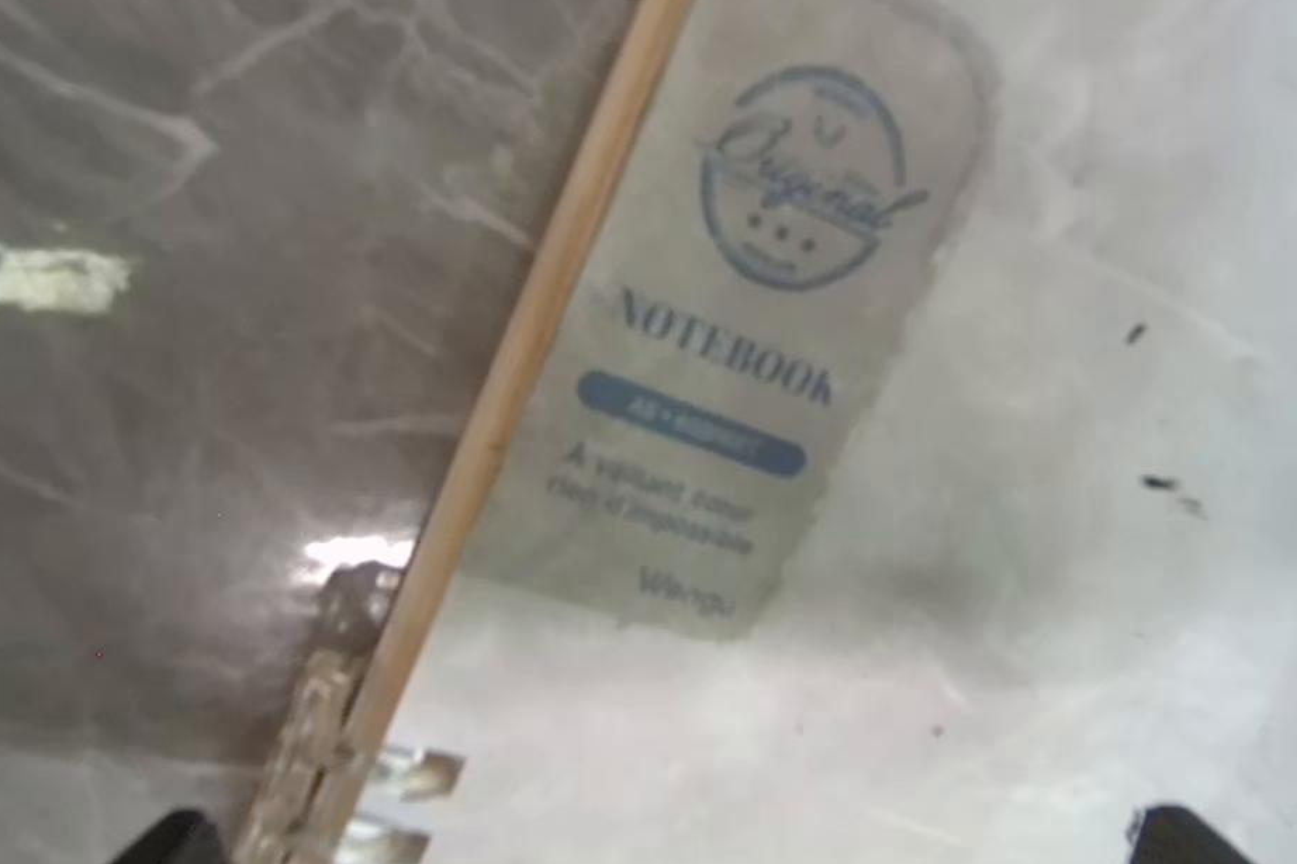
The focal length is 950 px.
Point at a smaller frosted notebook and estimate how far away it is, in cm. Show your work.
Pixel: (764, 255)
Opposite edges: (601, 231), (894, 354)
Size in pixels = sqrt((894 - 601)**2 + (354 - 231)**2) = 318 px
Physical size ~ 3.4 cm
Distance from the camera = focal length * physical size / size in pixels = 950 * 3.4 / 318 = 10.2 cm
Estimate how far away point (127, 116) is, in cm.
8.2
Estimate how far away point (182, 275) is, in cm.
8.7
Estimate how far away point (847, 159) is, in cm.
9.5
